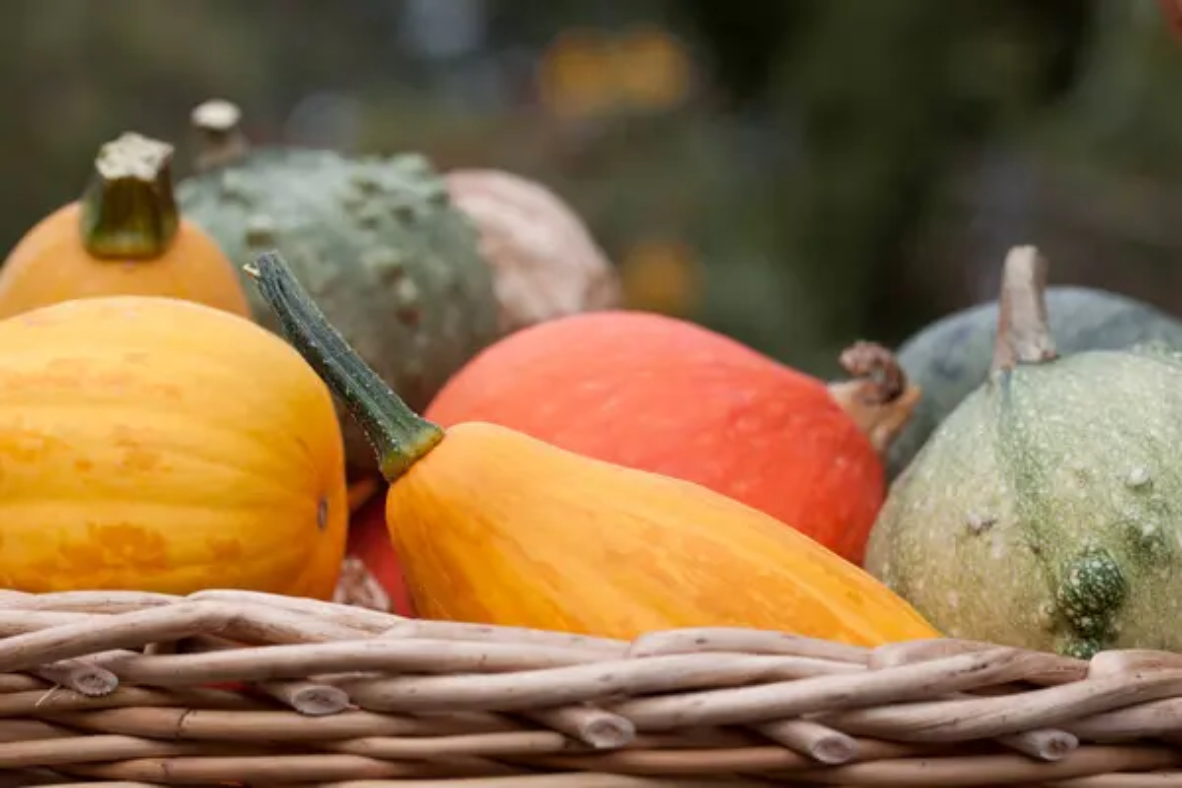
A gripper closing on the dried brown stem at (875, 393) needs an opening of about 0.021 metres.
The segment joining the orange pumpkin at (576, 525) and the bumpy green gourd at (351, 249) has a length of 0.248 metres.
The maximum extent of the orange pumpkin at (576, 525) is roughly 0.178 metres.
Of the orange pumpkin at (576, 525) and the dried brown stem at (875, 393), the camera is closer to the orange pumpkin.
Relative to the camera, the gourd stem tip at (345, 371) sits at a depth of 0.587 metres.
